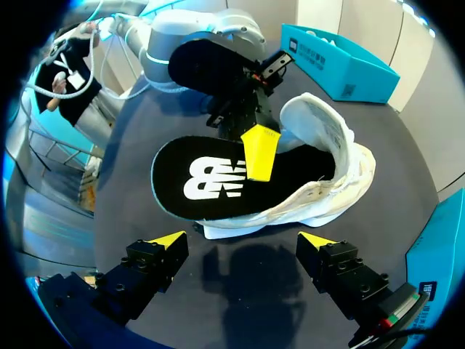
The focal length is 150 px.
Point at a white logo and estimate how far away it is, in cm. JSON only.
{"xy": [221, 172], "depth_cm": 10.5}
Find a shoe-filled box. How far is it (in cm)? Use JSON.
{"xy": [349, 73], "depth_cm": 22.4}
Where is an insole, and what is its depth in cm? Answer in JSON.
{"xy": [199, 174], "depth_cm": 9.5}
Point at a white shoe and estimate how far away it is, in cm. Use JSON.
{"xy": [310, 203], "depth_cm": 12.4}
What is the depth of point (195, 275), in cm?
18.0
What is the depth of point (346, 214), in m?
0.20
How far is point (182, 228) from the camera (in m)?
0.21
